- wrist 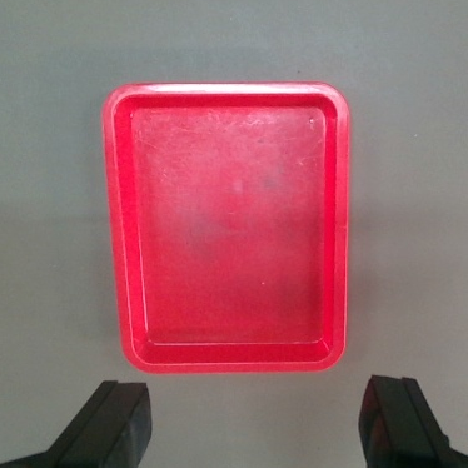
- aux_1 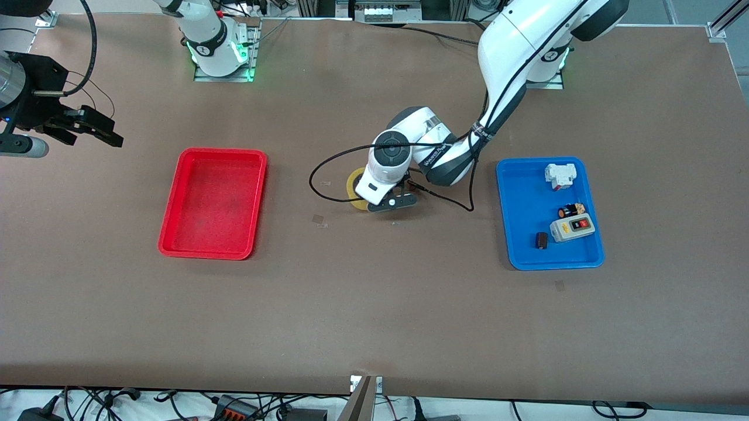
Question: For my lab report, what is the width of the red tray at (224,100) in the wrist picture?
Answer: 26.5 centimeters

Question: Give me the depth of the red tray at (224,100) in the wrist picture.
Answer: 52.8 centimeters

